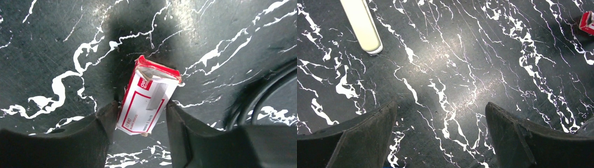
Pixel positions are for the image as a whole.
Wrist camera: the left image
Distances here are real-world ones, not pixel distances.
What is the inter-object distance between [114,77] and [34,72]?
71 mm

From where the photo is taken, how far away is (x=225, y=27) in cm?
11.5

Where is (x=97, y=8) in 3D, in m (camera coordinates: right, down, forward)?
(-0.037, -0.055, 0.108)

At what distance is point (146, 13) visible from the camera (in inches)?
4.33

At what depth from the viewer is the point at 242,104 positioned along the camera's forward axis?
145mm

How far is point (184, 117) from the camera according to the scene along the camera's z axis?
96 millimetres

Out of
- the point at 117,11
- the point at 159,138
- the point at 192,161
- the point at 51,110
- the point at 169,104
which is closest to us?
the point at 192,161

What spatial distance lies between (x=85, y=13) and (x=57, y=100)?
9.2cm

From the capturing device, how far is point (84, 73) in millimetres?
135

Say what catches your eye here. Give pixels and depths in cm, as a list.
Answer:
- red box [150,87]: 11.7 cm

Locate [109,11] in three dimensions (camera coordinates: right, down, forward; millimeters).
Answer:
(-28, -54, 109)

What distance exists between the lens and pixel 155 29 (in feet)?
0.379

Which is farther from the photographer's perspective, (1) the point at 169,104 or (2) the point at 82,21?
(1) the point at 169,104

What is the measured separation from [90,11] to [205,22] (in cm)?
8.5

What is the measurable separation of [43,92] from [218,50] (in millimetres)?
165

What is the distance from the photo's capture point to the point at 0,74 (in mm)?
135

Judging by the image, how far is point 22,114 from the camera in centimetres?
16.0

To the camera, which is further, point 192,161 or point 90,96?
point 90,96
